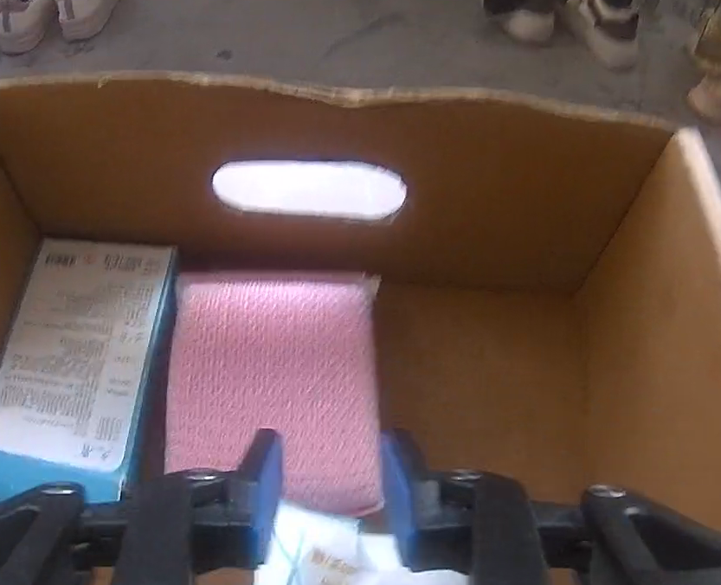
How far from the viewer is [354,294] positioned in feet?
0.900

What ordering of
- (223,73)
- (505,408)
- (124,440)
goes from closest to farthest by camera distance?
(124,440), (505,408), (223,73)

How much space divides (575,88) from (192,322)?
100.7cm

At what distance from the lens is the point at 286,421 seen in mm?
239

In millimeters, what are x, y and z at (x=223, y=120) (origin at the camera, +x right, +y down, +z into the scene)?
(-50, -64, 231)

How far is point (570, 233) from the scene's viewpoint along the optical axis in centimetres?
26.4

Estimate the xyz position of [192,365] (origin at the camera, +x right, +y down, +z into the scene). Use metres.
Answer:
(-0.065, 0.028, 0.245)

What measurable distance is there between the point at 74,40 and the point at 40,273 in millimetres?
981

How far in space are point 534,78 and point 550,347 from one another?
915 millimetres

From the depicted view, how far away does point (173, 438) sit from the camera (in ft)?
0.746

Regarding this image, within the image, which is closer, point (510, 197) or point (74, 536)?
point (74, 536)

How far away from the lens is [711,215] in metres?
0.197

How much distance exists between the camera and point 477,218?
0.864ft

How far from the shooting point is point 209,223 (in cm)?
27.7

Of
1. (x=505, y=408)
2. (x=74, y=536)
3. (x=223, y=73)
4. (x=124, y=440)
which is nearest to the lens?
(x=74, y=536)

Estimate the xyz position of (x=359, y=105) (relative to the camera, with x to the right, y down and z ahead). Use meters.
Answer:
(0.000, -0.066, 0.223)

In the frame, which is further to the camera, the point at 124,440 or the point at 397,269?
the point at 397,269

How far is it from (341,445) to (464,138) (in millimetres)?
122

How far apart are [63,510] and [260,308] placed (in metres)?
0.183

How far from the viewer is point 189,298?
0.260 metres

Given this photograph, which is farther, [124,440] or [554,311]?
[554,311]

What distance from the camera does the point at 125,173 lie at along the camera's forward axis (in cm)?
25.3

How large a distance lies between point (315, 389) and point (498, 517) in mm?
168
